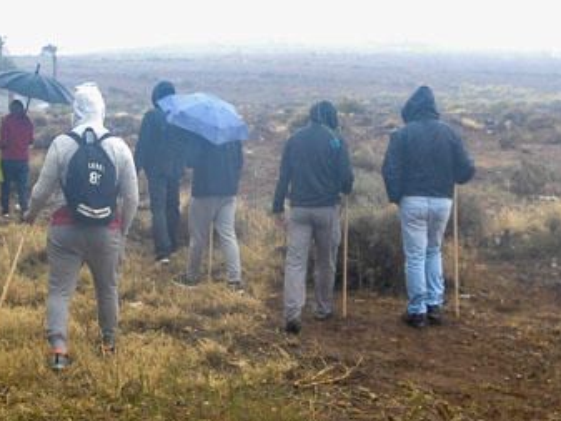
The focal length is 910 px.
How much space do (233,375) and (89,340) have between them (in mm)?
1172

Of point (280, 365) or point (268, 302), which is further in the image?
point (268, 302)

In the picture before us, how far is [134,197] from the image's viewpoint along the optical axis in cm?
620

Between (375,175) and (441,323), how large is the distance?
8106 mm

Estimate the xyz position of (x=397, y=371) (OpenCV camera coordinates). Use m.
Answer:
(0.83, 1.16, 6.77)

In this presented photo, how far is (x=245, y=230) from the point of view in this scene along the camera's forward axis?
11.8 meters

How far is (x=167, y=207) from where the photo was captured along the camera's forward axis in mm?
10293

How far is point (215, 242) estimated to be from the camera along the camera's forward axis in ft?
36.3

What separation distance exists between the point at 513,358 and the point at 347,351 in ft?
4.22

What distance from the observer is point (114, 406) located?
17.8ft

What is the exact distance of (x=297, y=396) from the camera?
5975 millimetres

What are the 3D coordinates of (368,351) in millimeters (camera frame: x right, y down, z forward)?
(673, 1092, 7256)

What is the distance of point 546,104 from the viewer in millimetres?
44300

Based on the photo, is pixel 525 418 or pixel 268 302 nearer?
pixel 525 418

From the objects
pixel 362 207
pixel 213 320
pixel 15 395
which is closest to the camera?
pixel 15 395

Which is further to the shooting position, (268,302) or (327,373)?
(268,302)

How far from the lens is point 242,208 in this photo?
1330 centimetres

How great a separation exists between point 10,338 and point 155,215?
3.61m

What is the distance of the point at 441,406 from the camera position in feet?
19.5

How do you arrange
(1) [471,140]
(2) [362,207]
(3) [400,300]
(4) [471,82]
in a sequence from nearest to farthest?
(3) [400,300], (2) [362,207], (1) [471,140], (4) [471,82]

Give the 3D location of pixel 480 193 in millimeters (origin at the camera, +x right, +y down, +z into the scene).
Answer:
(3418, -301, 16143)

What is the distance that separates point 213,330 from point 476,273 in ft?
13.3

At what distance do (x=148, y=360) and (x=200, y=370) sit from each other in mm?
359
